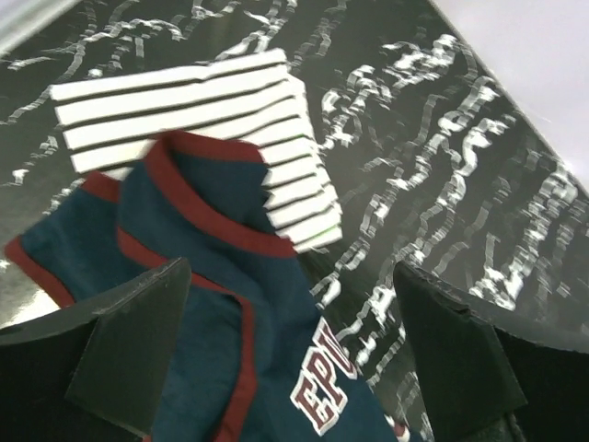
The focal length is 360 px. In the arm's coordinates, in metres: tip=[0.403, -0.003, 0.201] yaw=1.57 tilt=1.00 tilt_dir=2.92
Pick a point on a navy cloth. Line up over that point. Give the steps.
Navy cloth: pixel (260, 370)
Going straight down, the gripper lands at: (234, 265)
Gap right in the image: about 0.027 m
Gap up in the image: about -0.087 m
Image right, in the arm's axes = (cos(yaw), sin(yaw)) = (cos(1.57), sin(1.57)) = (0.001, 1.000)
Image up, in the arm's axes = (-sin(yaw), cos(yaw)) = (-1.000, 0.001)
Move = gap right * image right + gap up * image up = 0.027 * (0.001, 1.000) + (-0.087) * (-1.000, 0.001) = (0.087, 0.027) m
Goal = tip + move = (0.403, -0.003) + (0.087, 0.027) = (0.490, 0.024) m
Distance to move = sqrt(0.087^2 + 0.027^2) = 0.091 m
Lined up before the move (within 0.02 m)? 0.091 >= 0.02, so no
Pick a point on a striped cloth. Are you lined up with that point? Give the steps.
Striped cloth: pixel (246, 98)
Going straight down, the gripper lands at: (234, 265)
Gap right in the image: about 0.012 m
Gap up in the image: about 0.152 m
Image right, in the arm's axes = (cos(yaw), sin(yaw)) = (cos(1.57), sin(1.57)) = (0.001, 1.000)
Image up, in the arm's axes = (-sin(yaw), cos(yaw)) = (-1.000, 0.001)
Move = gap right * image right + gap up * image up = 0.012 * (0.001, 1.000) + 0.152 * (-1.000, 0.001) = (-0.152, 0.012) m
Goal = tip + move = (0.403, -0.003) + (-0.152, 0.012) = (0.251, 0.009) m
Distance to move = sqrt((-0.152)^2 + 0.012^2) = 0.152 m
Lined up (within 0.02 m)? 0.152 >= 0.02, so no
